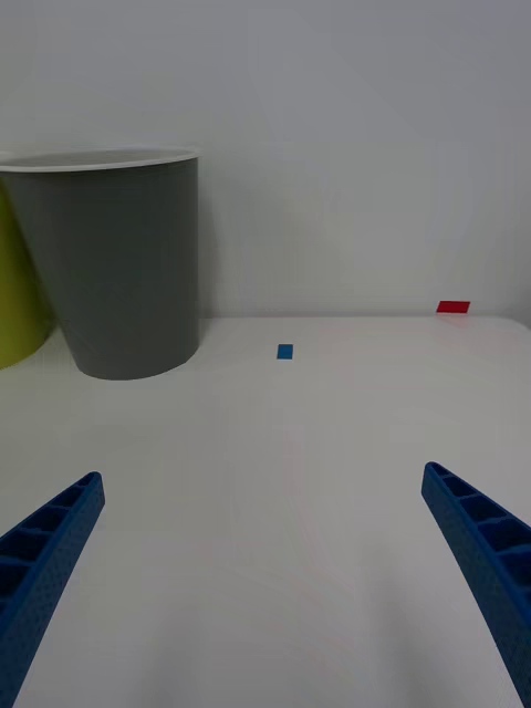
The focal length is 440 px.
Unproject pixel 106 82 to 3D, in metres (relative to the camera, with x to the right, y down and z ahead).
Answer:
(-0.183, -0.327, 0.511)

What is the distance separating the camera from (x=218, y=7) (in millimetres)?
458

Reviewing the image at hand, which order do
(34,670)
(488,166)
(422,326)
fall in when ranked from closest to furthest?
(34,670) < (488,166) < (422,326)

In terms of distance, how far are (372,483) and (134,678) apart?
0.205 metres

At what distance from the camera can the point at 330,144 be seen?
0.510 meters

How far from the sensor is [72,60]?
50.4cm

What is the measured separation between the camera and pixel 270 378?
1.611ft

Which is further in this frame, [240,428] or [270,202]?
[270,202]

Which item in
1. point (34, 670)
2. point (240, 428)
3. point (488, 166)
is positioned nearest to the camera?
point (34, 670)

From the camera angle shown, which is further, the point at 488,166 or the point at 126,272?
the point at 488,166

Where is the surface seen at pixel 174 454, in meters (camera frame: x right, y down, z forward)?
(-0.078, 0.088, 0.394)

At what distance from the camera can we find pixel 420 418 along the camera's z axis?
1.337 feet

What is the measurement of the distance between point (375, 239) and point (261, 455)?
333mm

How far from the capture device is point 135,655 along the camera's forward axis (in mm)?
255

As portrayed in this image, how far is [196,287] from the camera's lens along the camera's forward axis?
50.9 cm

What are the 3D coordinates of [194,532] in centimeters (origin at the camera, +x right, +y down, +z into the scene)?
(-4.9, 12.9, 31.9)

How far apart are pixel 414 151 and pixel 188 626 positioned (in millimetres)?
519

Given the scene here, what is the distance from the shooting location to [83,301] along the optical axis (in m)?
0.454

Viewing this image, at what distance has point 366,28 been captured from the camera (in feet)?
1.466

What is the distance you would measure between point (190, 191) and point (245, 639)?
15.03 inches

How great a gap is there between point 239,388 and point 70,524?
0.351 metres

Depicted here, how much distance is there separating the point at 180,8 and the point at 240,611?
22.60 inches

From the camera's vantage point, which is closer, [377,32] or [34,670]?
[34,670]
